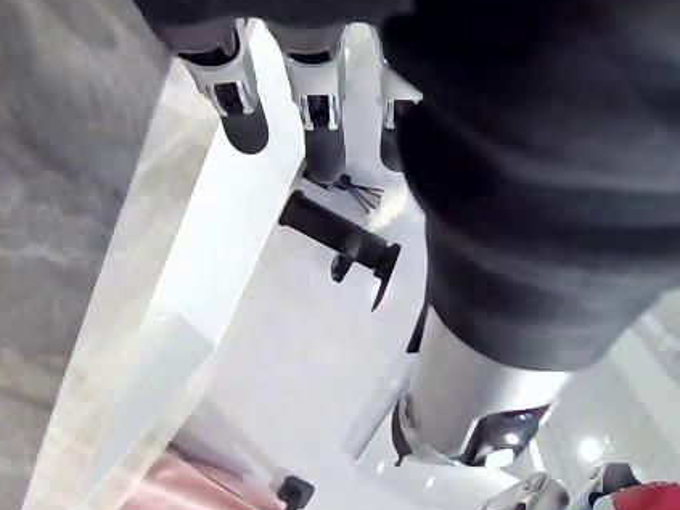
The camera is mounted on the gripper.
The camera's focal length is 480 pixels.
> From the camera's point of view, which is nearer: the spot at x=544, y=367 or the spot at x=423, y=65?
spot at x=423, y=65
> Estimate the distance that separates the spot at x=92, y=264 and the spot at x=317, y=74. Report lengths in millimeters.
173
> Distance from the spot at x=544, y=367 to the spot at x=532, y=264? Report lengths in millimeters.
30
